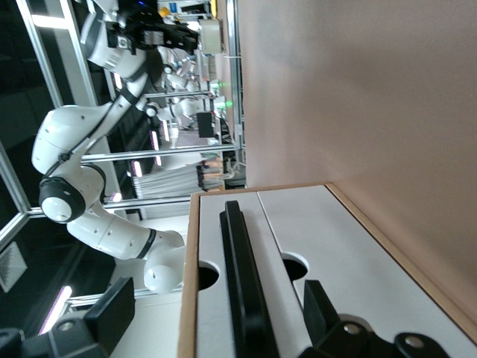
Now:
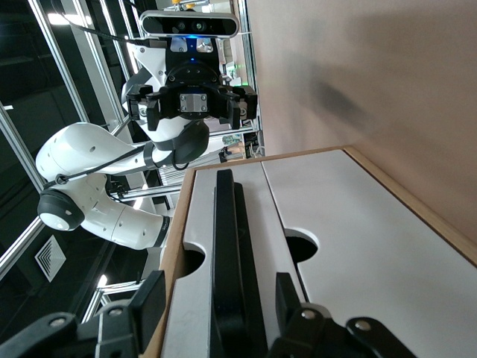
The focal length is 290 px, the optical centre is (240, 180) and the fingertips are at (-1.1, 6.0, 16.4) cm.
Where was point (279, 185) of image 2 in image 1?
[273, 214]
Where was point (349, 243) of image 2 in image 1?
[332, 267]
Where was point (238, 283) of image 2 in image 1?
[257, 295]
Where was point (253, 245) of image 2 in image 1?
[257, 264]
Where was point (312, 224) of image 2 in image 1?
[303, 250]
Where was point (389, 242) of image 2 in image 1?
[362, 267]
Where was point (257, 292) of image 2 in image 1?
[265, 303]
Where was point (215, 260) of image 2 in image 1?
[235, 276]
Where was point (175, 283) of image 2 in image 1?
[198, 294]
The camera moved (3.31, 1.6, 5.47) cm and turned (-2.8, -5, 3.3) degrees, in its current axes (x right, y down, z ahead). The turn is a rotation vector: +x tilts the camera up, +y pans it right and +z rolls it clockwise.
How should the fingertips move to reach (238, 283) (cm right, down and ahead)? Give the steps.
Match in image 1: (257, 295)
Lens distortion: small
With the camera's turn undone = (257, 295) rotated by (2.8, 5, -3.3) degrees = (288, 278)
Shift in x = 288 - 238 = 50 px
Pixels from centre = 288 - 240 = 48 px
Depth = (focal length × move right - pixels from centre × move ahead) / shift = (290 × 3.31 - 48 × 5.47) / 50 = (959.9 - 262.56) / 50 = 697.34 / 50 = 13.9 cm
Right of the camera = (x - centre x) × depth / focal length = (238 - 240) × 13.9 / 290 = -0.1 cm
Down from the camera = (y - centre y) × depth / focal length = (283 - 180) × 13.9 / 290 = 4.9 cm
Offset = (right, down, depth) - fingertips = (-0.1, 4.9, 13.9) - (-1.1, 6.0, 16.4) = (1.0, -1.1, -2.5) cm
Between the fingers? maybe
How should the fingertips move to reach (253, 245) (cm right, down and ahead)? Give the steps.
Match in image 1: (257, 264)
Lens distortion: small
With the camera's turn undone = (257, 264) rotated by (2.8, 5, -3.3) degrees = (287, 248)
Shift in x = 287 - 253 = 34 px
Pixels from centre = 287 - 240 = 47 px
Depth = (focal length × move right - pixels from centre × move ahead) / shift = (290 × 3.31 - 47 × 5.47) / 34 = (959.9 - 257.09) / 34 = 702.81 / 34 = 20.7 cm
Right of the camera = (x - centre x) × depth / focal length = (253 - 240) × 20.7 / 290 = 0.9 cm
Down from the camera = (y - centre y) × depth / focal length = (245 - 180) × 20.7 / 290 = 4.6 cm
Offset = (right, down, depth) - fingertips = (0.9, 4.6, 20.7) - (-1.1, 6.0, 16.4) = (2.0, -1.4, 4.3) cm
Between the fingers? no
